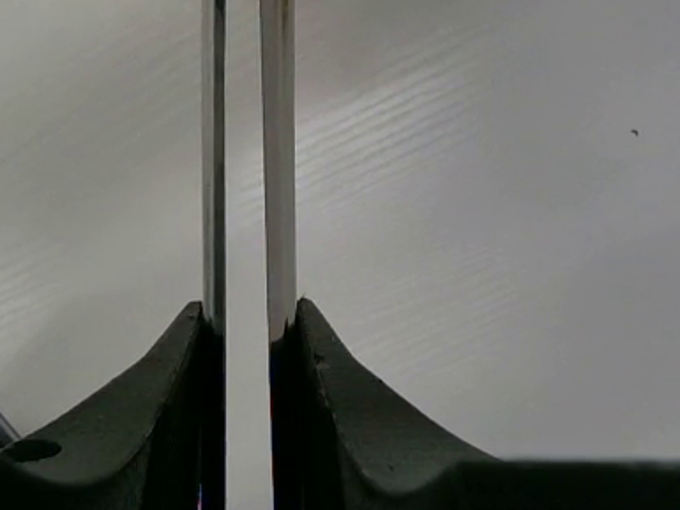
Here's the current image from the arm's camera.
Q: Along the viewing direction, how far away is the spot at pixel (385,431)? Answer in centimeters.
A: I'd estimate 8.5 cm.
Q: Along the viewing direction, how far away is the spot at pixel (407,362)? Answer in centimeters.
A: I'd estimate 31.5 cm.
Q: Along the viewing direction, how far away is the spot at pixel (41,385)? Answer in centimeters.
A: I'd estimate 32.5 cm.
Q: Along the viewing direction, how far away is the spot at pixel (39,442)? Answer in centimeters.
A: I'd estimate 7.8 cm.
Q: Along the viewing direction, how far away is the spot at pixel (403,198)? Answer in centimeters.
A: I'd estimate 27.8 cm.
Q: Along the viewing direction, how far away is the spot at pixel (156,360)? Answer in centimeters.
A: I'd estimate 10.9 cm.
